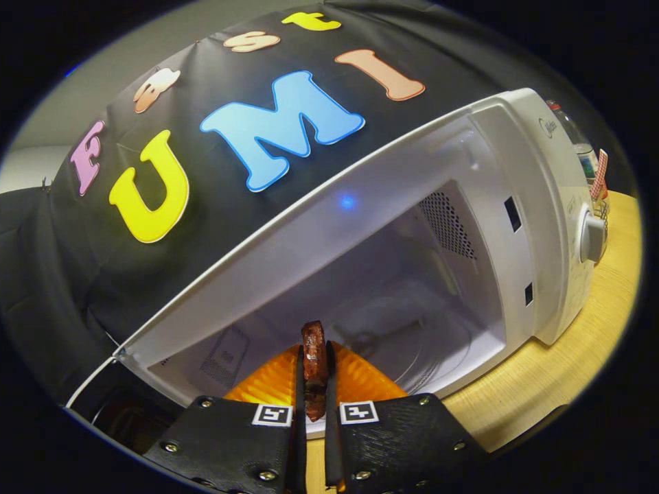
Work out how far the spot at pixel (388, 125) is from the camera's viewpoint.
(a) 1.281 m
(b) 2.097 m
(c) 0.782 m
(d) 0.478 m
(d)
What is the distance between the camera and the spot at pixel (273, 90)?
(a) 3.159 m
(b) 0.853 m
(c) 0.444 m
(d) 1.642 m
(c)
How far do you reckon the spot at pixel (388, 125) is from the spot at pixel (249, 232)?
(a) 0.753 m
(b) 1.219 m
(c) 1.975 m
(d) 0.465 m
(d)
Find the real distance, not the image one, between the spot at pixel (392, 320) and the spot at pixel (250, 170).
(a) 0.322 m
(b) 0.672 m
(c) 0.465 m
(c)
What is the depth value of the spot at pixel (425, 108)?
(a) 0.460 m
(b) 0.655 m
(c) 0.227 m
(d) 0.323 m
(a)
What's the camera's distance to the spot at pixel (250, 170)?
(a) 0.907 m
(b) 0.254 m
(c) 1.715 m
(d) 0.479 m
(d)
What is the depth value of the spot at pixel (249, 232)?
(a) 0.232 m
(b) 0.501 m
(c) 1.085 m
(b)
